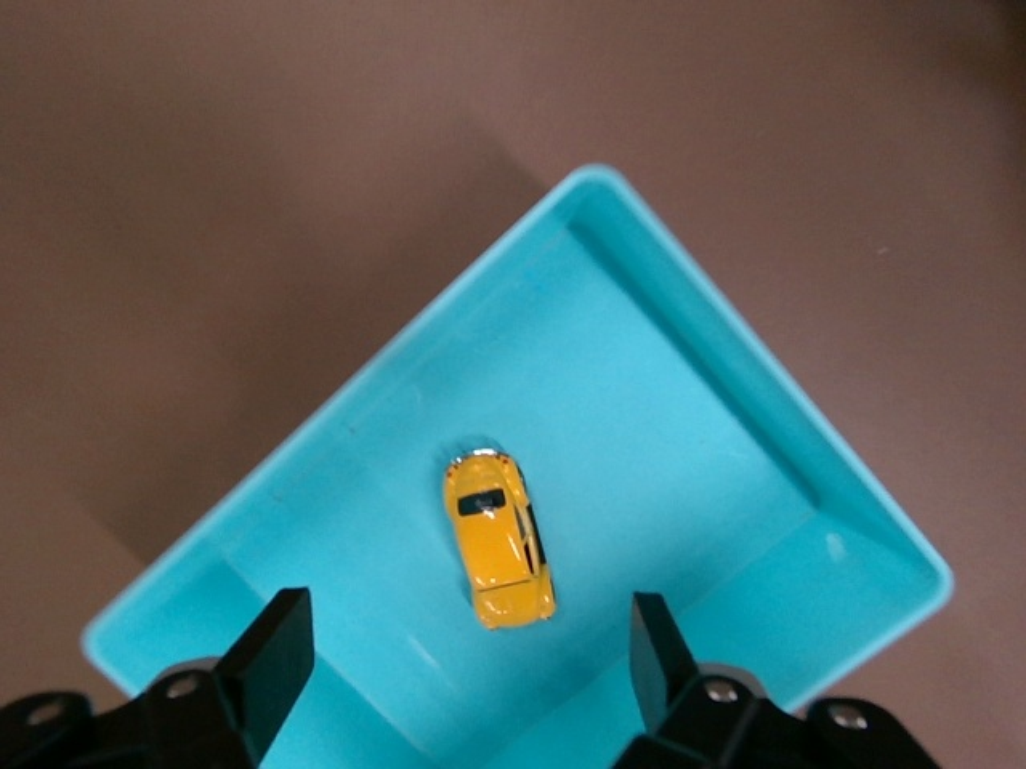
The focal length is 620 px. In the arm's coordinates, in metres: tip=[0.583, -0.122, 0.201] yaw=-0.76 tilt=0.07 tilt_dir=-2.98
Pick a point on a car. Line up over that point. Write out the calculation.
Car: at (499, 540)
Going straight down, the gripper lands at: (508, 431)
Error right in the picture ≈ -0.004 m
Error up in the picture ≈ -0.052 m
Picture right, in the arm's axes = (cos(yaw), sin(yaw)) = (cos(-0.76), sin(-0.76)) = (0.725, -0.689)
Picture up, in the arm's axes = (-sin(yaw), cos(yaw)) = (0.689, 0.725)
Move = error right · picture right + error up · picture up = -0.004 · (0.725, -0.689) + (-0.052) · (0.689, 0.725) = (-0.039, -0.035) m
Goal = tip + move = (0.583, -0.122) + (-0.039, -0.035) = (0.544, -0.157) m
Length of the move = √((-0.039)² + (-0.035)²) = 0.052 m
Lined up before moving (within 0.02 m)? 0.052 ≥ 0.02, so no
